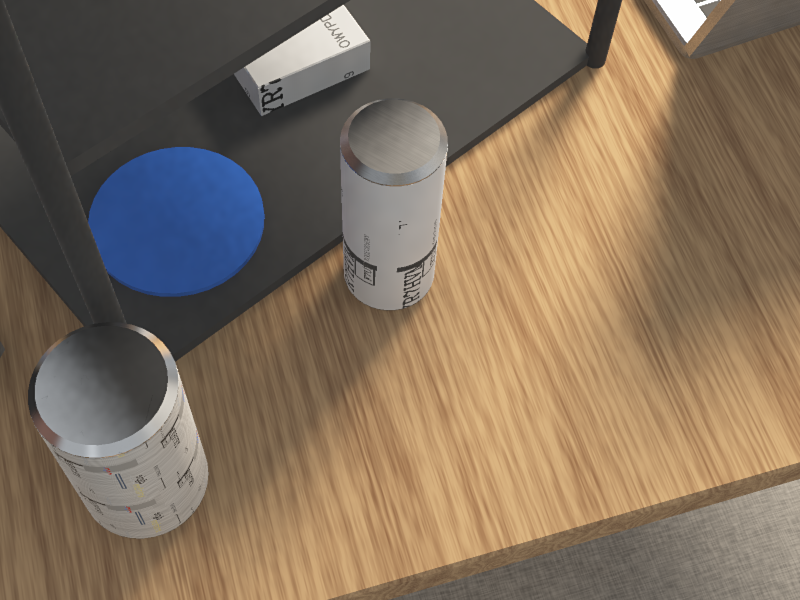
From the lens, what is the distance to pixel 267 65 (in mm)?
710

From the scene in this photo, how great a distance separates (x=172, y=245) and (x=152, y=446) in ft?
0.63

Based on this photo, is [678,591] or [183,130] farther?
[678,591]

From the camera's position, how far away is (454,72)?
0.75m

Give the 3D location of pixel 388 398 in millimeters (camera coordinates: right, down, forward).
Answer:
(-6, 55, 644)

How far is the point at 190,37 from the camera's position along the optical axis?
500 mm

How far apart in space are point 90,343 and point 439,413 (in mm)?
206

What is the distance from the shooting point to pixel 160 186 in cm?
69.4

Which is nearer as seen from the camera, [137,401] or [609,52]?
[137,401]

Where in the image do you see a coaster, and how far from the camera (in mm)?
[177, 221], 682 mm

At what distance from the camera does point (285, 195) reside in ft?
2.29

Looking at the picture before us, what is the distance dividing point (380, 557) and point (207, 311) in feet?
0.56

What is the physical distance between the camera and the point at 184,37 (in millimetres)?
500

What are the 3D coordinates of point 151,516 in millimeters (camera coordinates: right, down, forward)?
(-123, 107, 572)

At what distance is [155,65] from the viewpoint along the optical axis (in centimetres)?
49.2

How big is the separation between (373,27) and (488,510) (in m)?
0.33

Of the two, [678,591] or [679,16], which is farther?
[678,591]

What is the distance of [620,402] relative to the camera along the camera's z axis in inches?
25.48
